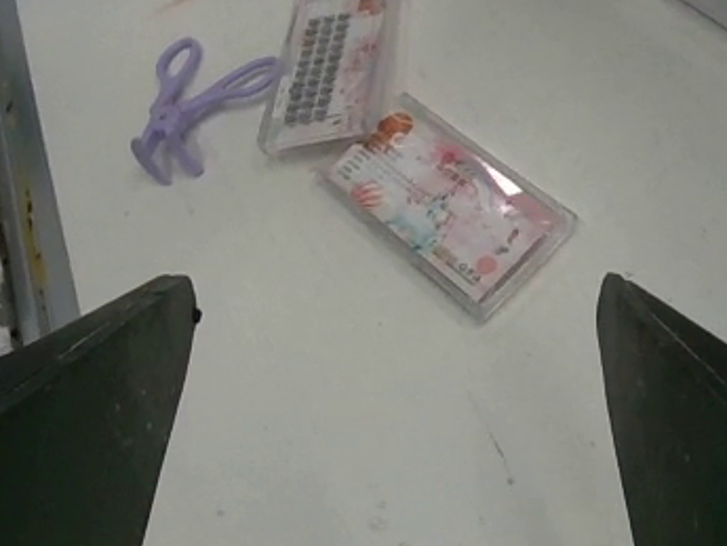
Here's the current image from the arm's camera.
(1) Need to know if the point at <53, 180> is further from the camera than the point at <355, 195>.
Solution: Yep.
(2) Tell me how far it is between the point at <95, 45> and the point at <555, 199>. I need it in mm. No need to be exact. Reply in plain English.
Solution: ~314mm
(3) What's the z-distance of the point at <565, 490> from the camera? I need it in mm. No need to be exact. Reply in plain English.
Solution: Roughly 317mm.
(4) Seen from the camera, which is farther off, the point at <555, 199> or the point at <466, 5>? Reply in plain English.
Solution: The point at <466, 5> is deeper.
(5) How far into the scene is the point at <203, 361>, counting from the camera? I need it in mm. No need to be exact. Reply in plain English.
Solution: 391mm from the camera.
